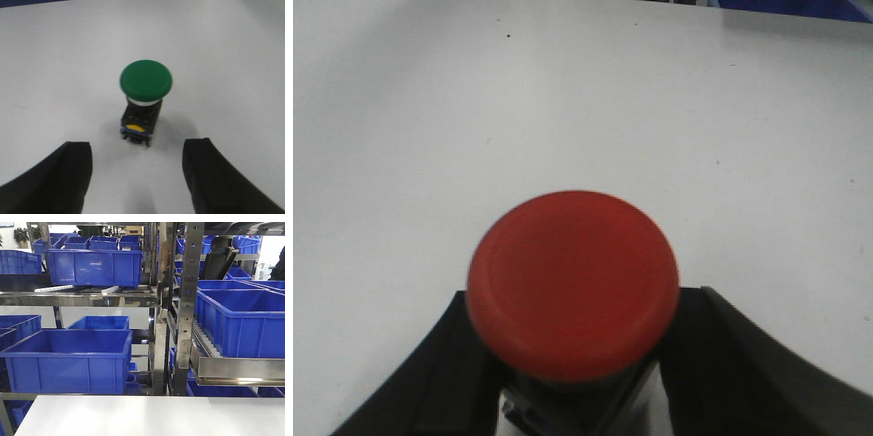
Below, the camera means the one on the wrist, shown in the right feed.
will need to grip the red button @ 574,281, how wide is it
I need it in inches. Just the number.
1.5
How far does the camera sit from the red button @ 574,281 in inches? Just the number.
3.2
